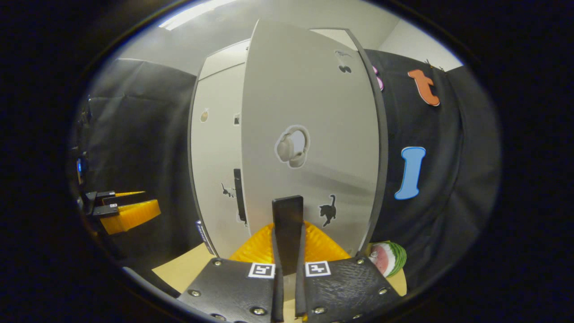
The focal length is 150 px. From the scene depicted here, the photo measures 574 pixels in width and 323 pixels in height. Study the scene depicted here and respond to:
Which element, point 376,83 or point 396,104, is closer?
point 376,83

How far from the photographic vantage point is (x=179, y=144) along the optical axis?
646mm

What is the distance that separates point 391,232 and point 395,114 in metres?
0.79

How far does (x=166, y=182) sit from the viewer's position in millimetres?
583

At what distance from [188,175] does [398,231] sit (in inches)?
53.32

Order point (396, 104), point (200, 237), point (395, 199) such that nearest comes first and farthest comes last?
point (396, 104) < point (395, 199) < point (200, 237)

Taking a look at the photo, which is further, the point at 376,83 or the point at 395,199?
the point at 395,199

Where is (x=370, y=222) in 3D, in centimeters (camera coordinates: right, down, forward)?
(18.8, 14.8, 26.6)

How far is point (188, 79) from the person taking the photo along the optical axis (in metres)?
0.65

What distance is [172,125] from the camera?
60.4 cm

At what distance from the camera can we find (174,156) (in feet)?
2.05

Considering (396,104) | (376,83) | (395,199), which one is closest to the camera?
(376,83)

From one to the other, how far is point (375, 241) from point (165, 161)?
1.39 meters

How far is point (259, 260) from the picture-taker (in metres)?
0.07

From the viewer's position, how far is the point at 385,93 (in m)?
0.51

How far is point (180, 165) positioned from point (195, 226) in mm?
433

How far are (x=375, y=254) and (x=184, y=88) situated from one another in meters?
1.55

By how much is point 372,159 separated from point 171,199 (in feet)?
3.03

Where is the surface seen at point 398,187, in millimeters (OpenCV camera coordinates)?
(583, 131, 583)

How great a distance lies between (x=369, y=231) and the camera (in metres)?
0.27

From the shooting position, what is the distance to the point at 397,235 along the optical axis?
628 millimetres

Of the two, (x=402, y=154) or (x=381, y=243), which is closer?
(x=402, y=154)

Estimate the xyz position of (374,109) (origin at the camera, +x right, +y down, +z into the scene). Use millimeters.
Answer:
(175, -128, 231)
